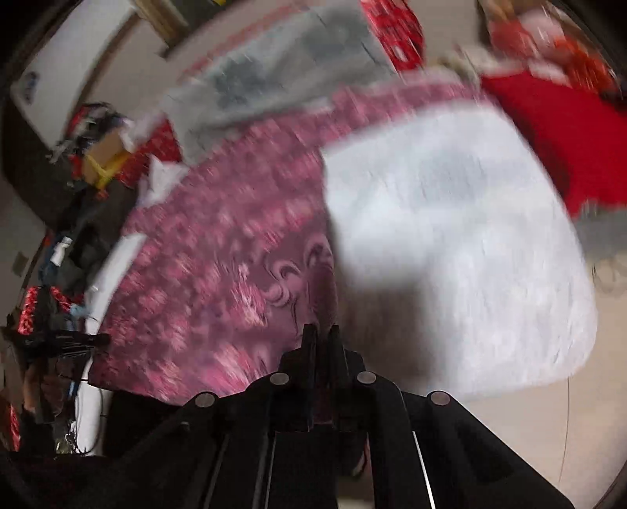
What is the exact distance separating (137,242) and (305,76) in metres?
0.599

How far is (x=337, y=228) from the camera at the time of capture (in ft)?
0.884

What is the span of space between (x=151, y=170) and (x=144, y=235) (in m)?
0.507

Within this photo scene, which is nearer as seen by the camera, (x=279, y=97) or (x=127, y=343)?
(x=127, y=343)

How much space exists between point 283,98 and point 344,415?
60.0 cm

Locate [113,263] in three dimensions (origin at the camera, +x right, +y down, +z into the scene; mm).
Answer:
(-673, -18, 582)

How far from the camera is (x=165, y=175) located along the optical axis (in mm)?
762

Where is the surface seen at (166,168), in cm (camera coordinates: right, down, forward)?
(-60.7, -40.2, 76.6)

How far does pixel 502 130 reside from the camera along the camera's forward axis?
245 mm

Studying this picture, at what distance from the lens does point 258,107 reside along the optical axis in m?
0.481

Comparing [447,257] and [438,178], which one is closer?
[447,257]

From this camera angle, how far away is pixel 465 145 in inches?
9.76

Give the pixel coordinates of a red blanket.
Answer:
(560, 141)

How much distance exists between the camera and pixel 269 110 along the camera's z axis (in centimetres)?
48.2

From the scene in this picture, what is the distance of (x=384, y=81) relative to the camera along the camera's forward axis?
1.309ft

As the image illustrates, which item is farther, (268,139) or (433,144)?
(268,139)

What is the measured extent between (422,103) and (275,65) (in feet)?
1.128

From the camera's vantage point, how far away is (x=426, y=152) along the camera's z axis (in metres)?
0.262
